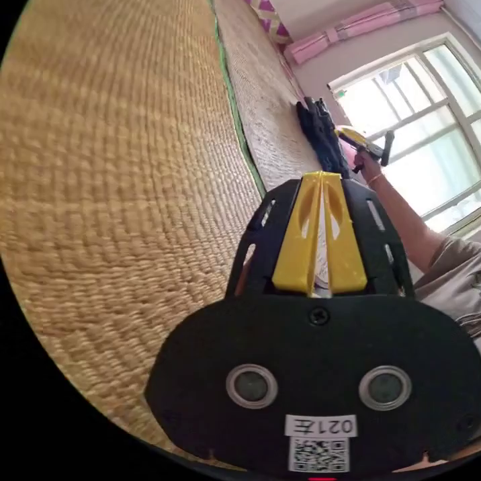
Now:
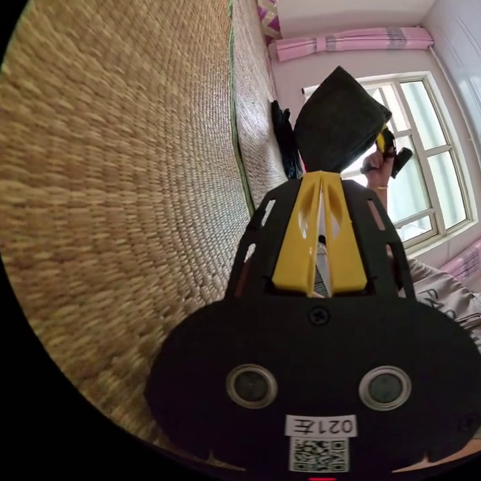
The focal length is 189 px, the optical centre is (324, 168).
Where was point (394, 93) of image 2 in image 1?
[419, 64]
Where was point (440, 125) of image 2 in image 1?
[476, 87]
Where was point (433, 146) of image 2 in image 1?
[474, 111]
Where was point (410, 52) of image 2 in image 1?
[424, 17]
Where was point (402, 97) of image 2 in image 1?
[429, 66]
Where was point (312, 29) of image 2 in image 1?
[319, 23]
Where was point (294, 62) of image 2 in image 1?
[313, 60]
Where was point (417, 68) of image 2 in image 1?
[436, 33]
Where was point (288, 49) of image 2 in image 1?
[303, 50]
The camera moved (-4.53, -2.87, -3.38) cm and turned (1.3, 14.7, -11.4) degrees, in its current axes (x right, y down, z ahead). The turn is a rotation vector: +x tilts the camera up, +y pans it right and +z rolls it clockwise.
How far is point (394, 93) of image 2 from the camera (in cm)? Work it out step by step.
In image 1: (419, 64)
Lens distortion: too large to triangulate
Depth ≈ 201.8 cm
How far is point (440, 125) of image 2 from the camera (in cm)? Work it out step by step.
In image 1: (476, 87)
Lens distortion: too large to triangulate
Depth ≈ 201.6 cm
